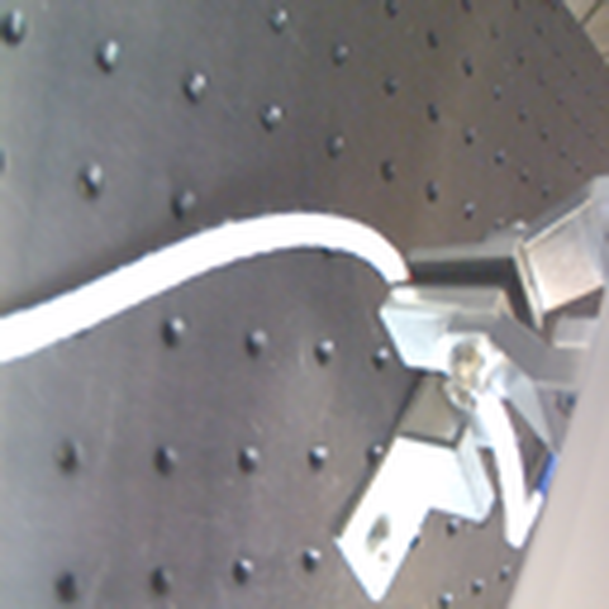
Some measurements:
From this vantage point, how far off is pixel column 254, row 482, in centimeters? Answer in a sentence.
Answer:
The camera is 13.8 centimetres from pixel column 254, row 482.
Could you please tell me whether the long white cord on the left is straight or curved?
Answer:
Curved
Tell me the distance from the viewpoint to the spot at pixel column 430, row 487. Use centimeters. Tell me briefly.
Answer:
Close to 17.3 centimetres.
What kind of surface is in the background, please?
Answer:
A dark grey metal surface with rows of holes
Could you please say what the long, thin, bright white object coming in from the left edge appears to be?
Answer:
It appears to be a white cable or cord.
If I'm looking through this camera, how far away is pixel column 26, row 397, in centimeters? Tell me briefly.
Answer:
Roughly 10.3 centimetres.
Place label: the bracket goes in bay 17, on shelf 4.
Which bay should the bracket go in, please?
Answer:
Bay 17
